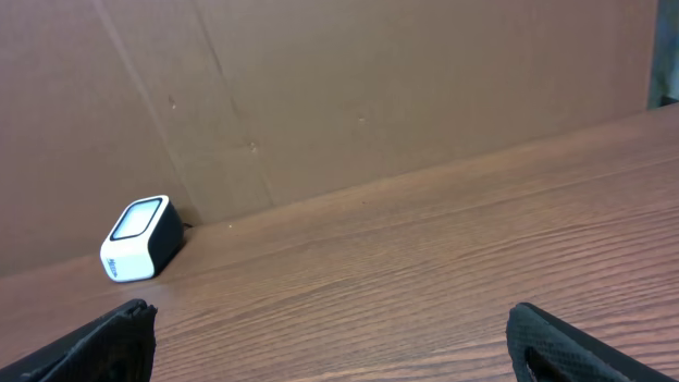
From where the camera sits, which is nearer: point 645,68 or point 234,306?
point 234,306

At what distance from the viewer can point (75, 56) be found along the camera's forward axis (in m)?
0.549

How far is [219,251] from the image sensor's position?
1.816 ft

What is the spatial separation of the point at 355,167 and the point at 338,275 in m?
0.252

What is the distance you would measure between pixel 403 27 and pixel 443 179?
0.239 metres

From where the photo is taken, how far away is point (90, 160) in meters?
0.624

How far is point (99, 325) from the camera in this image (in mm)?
75

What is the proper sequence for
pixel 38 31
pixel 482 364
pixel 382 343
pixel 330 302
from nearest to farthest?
pixel 482 364 < pixel 382 343 < pixel 330 302 < pixel 38 31

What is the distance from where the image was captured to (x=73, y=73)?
0.561m

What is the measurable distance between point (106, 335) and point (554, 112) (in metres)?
0.669

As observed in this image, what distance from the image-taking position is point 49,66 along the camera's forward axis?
1.828 feet

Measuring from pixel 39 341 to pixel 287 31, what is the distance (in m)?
0.555

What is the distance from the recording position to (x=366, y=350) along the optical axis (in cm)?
31.1

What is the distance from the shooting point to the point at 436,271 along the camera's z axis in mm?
376

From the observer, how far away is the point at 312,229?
53.8 centimetres

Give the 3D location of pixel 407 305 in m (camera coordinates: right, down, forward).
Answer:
(0.067, 0.112, 0.345)

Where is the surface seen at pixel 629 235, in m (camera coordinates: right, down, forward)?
(0.285, 0.044, 0.343)

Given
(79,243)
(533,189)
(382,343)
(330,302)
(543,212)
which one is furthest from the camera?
(79,243)

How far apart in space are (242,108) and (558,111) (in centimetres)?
52.5

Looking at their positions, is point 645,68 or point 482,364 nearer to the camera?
point 482,364

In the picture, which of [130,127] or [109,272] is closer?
[109,272]

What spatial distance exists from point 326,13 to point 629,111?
52.1 cm

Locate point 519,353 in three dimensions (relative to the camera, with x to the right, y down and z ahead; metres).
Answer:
(0.046, 0.042, 0.090)
